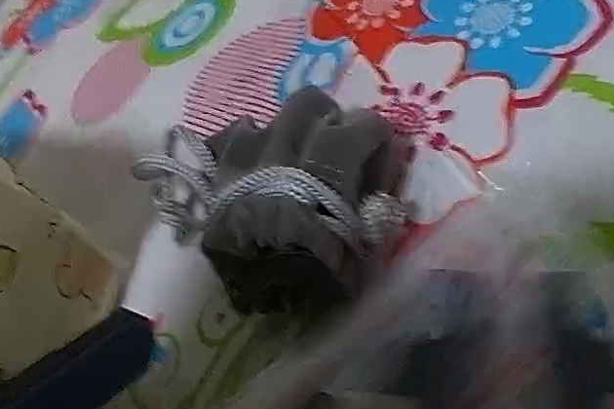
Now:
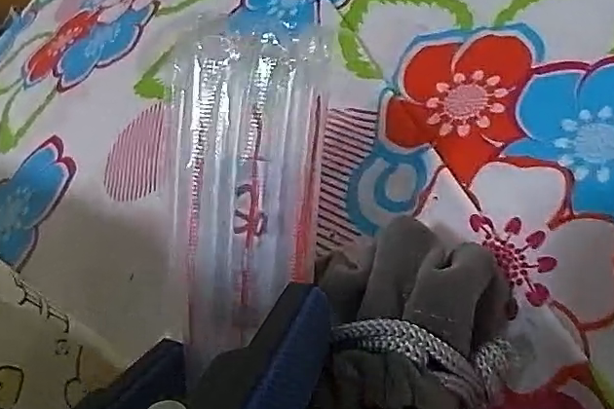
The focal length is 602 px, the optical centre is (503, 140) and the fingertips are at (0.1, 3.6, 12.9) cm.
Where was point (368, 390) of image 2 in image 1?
[261, 230]
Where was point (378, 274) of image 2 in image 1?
[278, 133]
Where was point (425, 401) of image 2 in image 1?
[309, 240]
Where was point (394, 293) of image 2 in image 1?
[290, 149]
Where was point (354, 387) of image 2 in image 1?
[248, 227]
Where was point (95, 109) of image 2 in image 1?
[62, 61]
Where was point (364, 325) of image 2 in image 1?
[259, 174]
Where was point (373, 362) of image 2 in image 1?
[266, 205]
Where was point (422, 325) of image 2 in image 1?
[313, 173]
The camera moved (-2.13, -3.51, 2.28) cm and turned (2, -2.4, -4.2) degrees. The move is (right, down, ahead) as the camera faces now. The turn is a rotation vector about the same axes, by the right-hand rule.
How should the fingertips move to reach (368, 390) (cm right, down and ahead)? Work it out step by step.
Match in image 1: (261, 230)
Lens distortion: too large to triangulate
Depth by eye ~ 11.7 cm
Right of the camera ~ -2.8 cm
Down from the camera ~ 5.3 cm
From the fingertips = (right, down, depth) - fingertips = (-2.8, 5.3, 11.7) - (0.1, 3.6, 12.9) = (-2.9, 1.7, -1.2) cm
Between the fingers? maybe
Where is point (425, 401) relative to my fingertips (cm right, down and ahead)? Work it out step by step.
Match in image 1: (309, 240)
Lens distortion: too large to triangulate
Depth by eye ~ 11.7 cm
Right of the camera ~ -1.6 cm
Down from the camera ~ 5.5 cm
From the fingertips = (right, down, depth) - fingertips = (-1.6, 5.5, 11.7) - (0.1, 3.6, 12.9) = (-1.7, 1.9, -1.2) cm
Between the fingers? maybe
